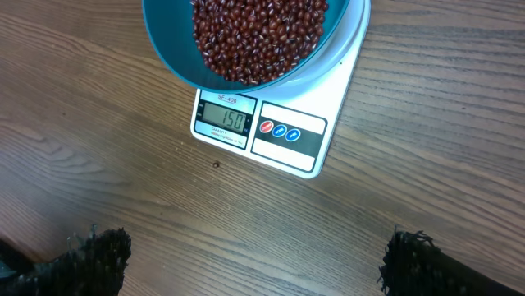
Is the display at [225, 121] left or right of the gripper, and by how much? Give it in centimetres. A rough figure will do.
I'd say 4 centimetres to the left.
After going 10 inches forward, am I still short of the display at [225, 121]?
no
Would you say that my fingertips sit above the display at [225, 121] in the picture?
No.
